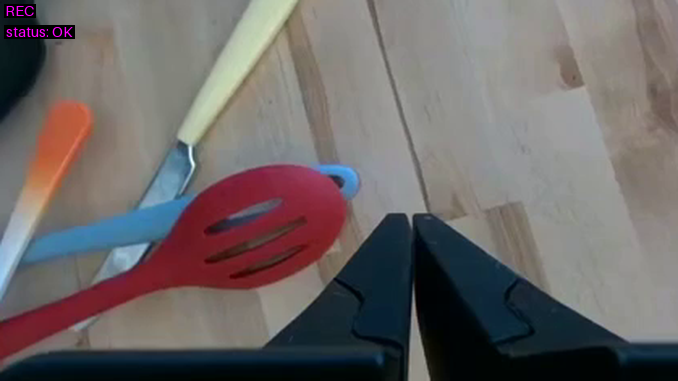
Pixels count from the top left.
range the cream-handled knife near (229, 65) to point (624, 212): 20.1 centimeters
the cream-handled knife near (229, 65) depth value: 26.6 centimeters
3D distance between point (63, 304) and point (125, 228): 4.7 centimeters
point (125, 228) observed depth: 25.7 centimeters
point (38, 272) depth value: 27.3 centimeters
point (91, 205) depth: 27.4 centimeters
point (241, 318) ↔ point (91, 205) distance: 9.6 centimeters
